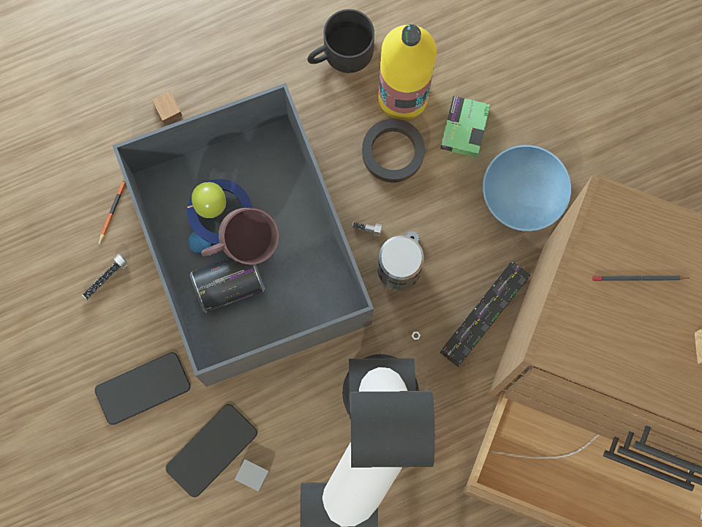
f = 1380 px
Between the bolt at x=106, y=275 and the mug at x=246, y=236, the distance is 0.26 m.
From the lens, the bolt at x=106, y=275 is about 2.35 m away.
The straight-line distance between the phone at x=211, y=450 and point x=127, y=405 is 0.16 m.
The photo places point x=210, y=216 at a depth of 2.28 m.
